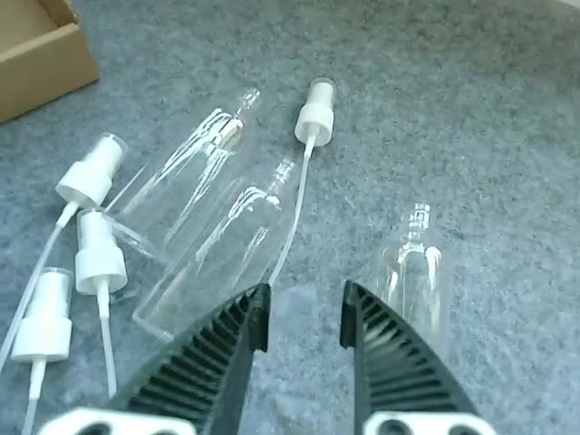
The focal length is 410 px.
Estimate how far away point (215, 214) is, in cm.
23.6
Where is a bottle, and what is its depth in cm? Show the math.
Pixel: (413, 271)
Edges: (376, 280), (449, 280)
Span in pixels = 449 − 376 = 73 px
Actual span ≈ 4.4 cm
Depth = focal length × actual span / span in pixels = 410 × 4.4 / 73 = 24.7 cm
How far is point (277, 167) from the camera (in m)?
0.25
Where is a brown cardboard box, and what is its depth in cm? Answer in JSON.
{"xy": [47, 62], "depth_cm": 22.4}
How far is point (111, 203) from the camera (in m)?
0.23
